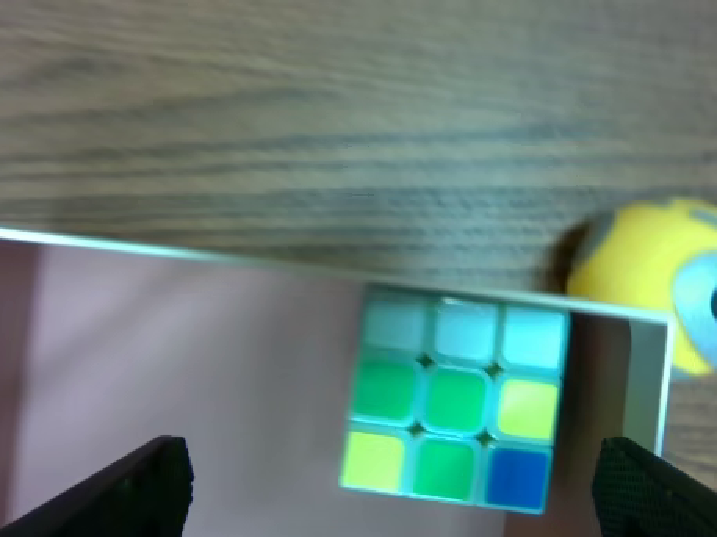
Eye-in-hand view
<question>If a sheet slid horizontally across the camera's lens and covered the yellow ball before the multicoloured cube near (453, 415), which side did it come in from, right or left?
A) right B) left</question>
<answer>A) right</answer>
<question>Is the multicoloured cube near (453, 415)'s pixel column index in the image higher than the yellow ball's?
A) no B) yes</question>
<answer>A) no</answer>
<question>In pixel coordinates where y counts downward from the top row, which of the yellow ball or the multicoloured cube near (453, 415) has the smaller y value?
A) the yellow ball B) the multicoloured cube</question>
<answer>A) the yellow ball</answer>
